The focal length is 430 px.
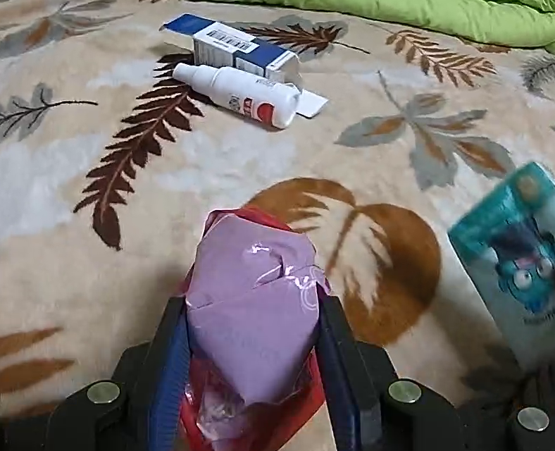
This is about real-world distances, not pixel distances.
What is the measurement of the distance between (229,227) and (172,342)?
0.132ft

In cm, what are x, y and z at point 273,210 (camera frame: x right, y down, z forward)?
(-0.2, -0.8, 23.5)

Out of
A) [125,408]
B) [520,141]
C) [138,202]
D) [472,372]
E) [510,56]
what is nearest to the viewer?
[125,408]

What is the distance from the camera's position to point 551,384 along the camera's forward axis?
0.580ft

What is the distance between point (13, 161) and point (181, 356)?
192 millimetres

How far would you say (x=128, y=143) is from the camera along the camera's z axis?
0.254 metres

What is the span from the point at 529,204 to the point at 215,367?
139 millimetres

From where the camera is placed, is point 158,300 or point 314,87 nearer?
point 158,300

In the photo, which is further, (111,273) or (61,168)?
(61,168)

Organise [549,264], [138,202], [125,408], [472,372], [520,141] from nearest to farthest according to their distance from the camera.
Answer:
[125,408], [549,264], [472,372], [138,202], [520,141]

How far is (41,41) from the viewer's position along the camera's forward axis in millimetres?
332

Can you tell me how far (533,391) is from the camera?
0.569 ft

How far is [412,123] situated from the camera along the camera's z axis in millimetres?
335

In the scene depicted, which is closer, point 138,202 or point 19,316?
point 19,316

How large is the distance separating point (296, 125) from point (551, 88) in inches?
16.52

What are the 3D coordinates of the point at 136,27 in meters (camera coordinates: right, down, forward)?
(-0.134, -0.189, 0.368)

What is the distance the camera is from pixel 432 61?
446mm

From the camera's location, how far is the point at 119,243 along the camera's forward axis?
0.196 meters

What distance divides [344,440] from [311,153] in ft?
0.739

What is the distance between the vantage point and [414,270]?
0.218 meters

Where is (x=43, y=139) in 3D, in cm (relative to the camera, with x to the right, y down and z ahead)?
(-14.5, -5.2, 23.7)

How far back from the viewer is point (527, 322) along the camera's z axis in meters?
0.157

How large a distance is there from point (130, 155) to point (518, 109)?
352 millimetres
